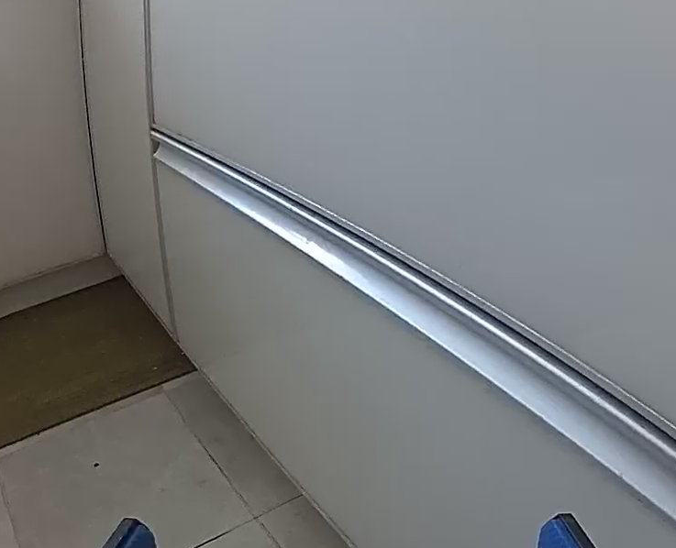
(1) Which is more close to camera, the surface at (169, 64) or the surface at (582, 136)?
Solution: The surface at (582, 136).
(2) I want to know how far the cabinets near (543, 185) is from the camera.
Solution: Approx. 9.7 in.
(3) Would the surface at (647, 324) be farther from the viewpoint than the surface at (129, 11)? Return a boolean.
Solution: False
(4) The surface at (197, 107) and the surface at (659, 126): which one is nearer to the camera?
Solution: The surface at (659, 126).
